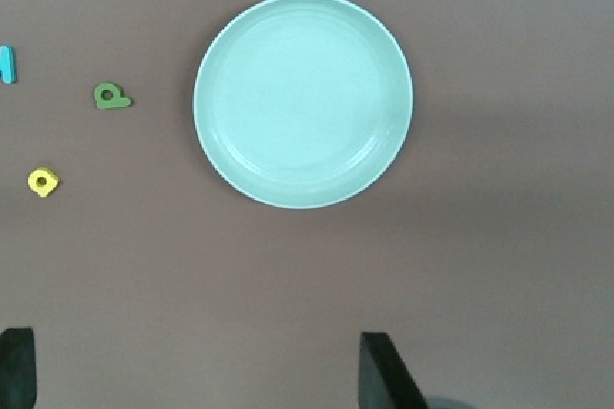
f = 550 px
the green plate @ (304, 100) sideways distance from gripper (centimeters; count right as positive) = 7.6
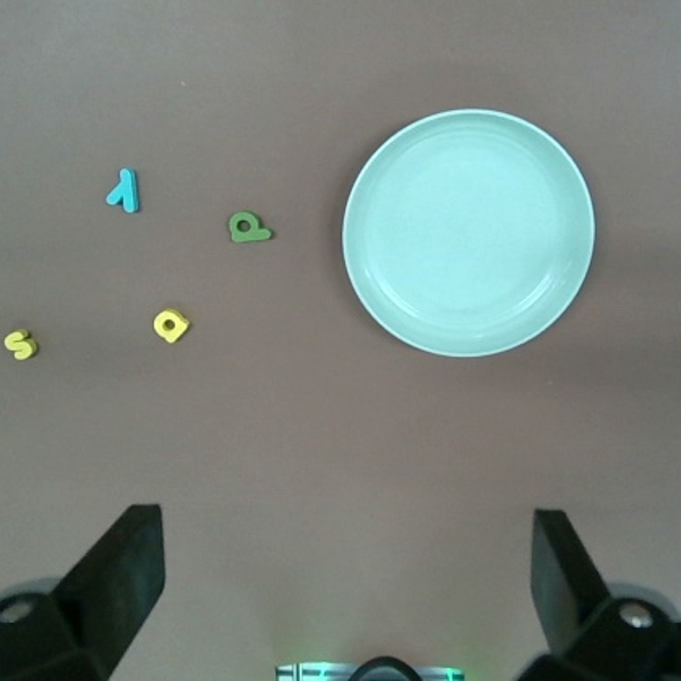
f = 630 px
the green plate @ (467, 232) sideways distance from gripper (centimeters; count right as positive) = 7.4
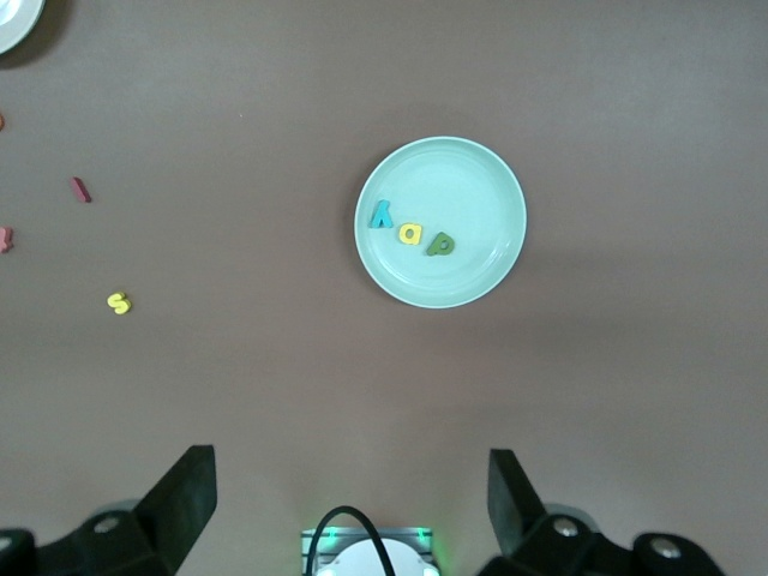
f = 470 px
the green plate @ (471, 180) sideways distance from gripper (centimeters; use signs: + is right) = 11.2
